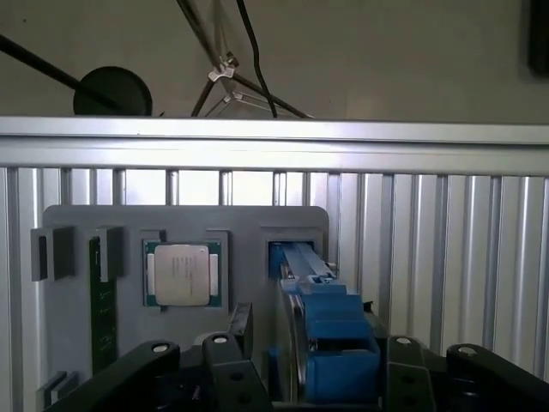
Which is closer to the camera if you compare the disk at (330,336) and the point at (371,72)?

The nearer one is the disk at (330,336).

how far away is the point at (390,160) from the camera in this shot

0.25 m.

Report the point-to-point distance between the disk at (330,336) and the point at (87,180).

~0.22 m

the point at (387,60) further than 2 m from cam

No.

